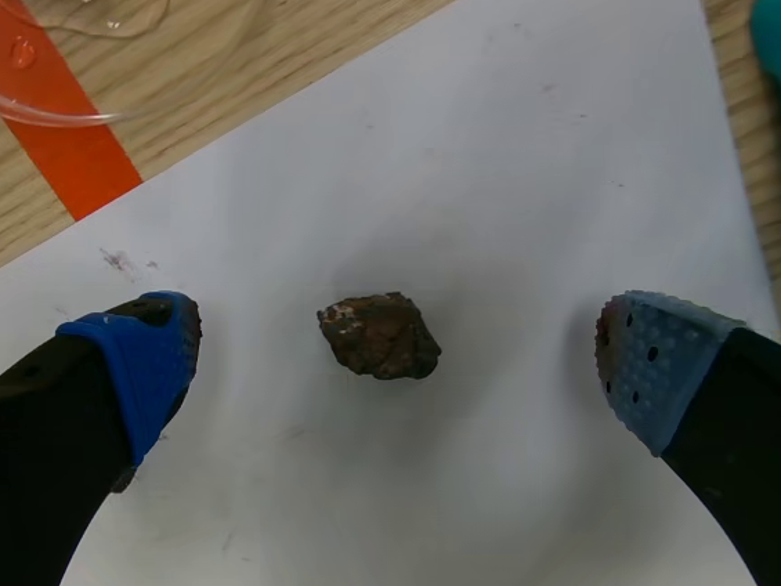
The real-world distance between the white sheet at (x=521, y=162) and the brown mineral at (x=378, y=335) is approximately 5 cm.
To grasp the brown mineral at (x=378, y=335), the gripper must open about 2 cm.
